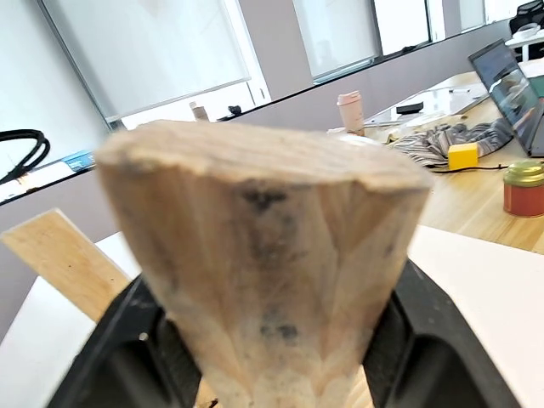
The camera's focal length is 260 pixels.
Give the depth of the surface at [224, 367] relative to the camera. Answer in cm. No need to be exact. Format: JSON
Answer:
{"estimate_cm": 6}
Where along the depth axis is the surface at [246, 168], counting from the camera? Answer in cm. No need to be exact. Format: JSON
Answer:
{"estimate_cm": 5}
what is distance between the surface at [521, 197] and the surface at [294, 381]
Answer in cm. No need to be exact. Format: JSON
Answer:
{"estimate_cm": 46}
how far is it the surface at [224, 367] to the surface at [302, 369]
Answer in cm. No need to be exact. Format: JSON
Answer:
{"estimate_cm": 2}
